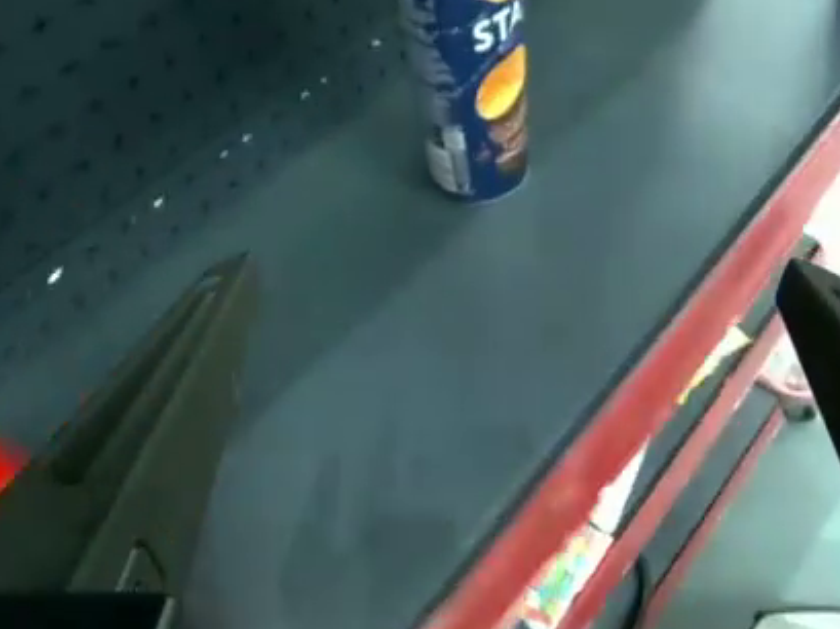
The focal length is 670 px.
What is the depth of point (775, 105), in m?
0.48
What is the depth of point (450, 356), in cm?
38.7
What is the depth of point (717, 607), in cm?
109.5
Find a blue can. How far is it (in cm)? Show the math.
Pixel: (473, 70)
Opposite edges: (413, 65), (526, 60)
Apparent span = √((526 - 413)² + (65 - 60)²) = 113 px
Real span ≈ 6.3 cm
Distance = focal length · real span / apparent span = 670 · 6.3 / 113 = 37.4 cm
